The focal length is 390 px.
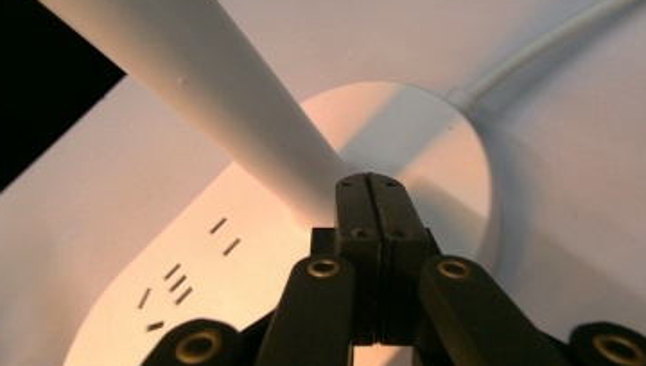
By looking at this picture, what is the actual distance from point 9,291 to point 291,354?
0.280m

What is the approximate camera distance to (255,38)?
0.870 ft

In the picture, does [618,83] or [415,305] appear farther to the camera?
[618,83]

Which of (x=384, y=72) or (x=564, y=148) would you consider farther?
(x=384, y=72)

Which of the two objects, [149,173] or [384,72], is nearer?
[384,72]

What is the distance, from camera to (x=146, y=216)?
0.222 metres

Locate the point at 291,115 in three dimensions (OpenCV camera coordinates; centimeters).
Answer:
(-0.7, -1.6, 9.2)

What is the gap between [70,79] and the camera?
351mm

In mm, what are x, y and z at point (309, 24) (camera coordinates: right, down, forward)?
(-9, -101, 246)

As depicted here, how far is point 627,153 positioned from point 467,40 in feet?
0.282

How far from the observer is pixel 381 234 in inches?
2.91

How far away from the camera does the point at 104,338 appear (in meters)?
0.147

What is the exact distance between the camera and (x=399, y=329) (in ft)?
0.249

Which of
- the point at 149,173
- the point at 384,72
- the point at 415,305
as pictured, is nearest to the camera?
the point at 415,305

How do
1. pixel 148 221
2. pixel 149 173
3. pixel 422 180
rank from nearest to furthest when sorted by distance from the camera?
pixel 422 180 → pixel 148 221 → pixel 149 173

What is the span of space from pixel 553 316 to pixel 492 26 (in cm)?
13.0

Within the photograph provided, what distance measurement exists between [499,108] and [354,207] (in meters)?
0.103

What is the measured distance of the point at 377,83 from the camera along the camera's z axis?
14.9 centimetres

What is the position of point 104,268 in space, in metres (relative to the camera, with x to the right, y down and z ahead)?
(-0.120, 0.047, 0.215)

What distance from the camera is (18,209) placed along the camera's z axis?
0.294m

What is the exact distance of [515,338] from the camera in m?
0.051

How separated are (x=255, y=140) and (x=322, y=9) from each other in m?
0.187
